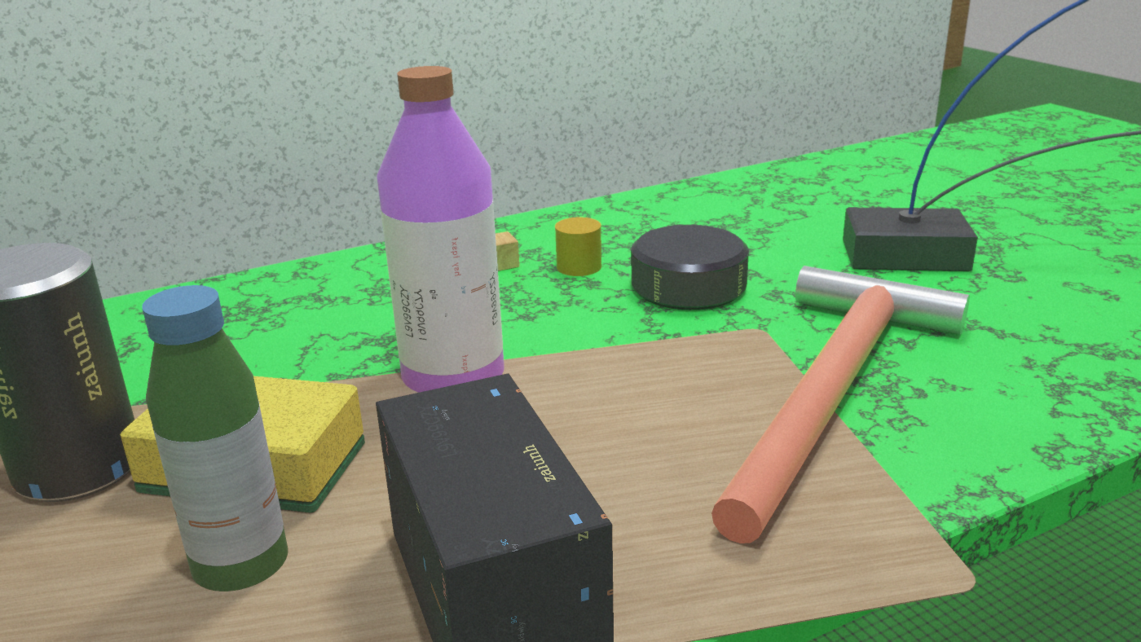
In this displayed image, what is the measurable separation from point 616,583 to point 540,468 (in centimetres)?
8.4

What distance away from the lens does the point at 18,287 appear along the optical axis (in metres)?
0.46

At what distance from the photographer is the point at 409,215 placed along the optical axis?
1.795 feet

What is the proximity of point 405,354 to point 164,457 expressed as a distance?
194 millimetres

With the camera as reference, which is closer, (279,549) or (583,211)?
(279,549)

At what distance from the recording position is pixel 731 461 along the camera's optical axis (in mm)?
528

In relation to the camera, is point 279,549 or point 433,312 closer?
point 279,549

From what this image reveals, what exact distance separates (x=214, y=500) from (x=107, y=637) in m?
0.07

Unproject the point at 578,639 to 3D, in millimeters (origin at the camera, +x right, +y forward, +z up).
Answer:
(3, 382, -124)

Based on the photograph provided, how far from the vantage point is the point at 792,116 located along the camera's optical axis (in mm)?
1214

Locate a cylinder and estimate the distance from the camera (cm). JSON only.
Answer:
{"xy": [578, 246], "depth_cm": 74.2}

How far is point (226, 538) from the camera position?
17.15 inches

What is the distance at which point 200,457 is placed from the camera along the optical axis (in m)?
0.42

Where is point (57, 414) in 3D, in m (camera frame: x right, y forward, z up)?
(-0.255, 0.489, -0.046)

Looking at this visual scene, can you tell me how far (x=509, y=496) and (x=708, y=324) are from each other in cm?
32.4

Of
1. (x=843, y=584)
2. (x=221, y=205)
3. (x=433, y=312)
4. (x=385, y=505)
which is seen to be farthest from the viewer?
(x=221, y=205)

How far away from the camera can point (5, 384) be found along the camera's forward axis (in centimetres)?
47.7

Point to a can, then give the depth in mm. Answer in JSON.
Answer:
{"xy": [58, 376], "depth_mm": 483}

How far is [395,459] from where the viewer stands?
1.366ft
